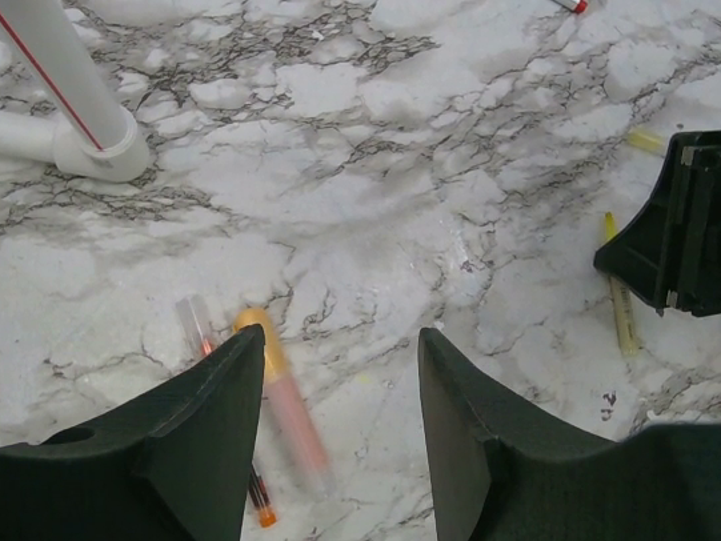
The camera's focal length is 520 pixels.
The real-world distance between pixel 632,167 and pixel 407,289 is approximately 20.9 cm.
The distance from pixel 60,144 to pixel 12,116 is 3.9 cm.
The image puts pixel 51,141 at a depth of 29.9 cm.
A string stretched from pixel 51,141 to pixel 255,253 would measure 13.2 cm.
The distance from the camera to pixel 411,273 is 35.1 cm.
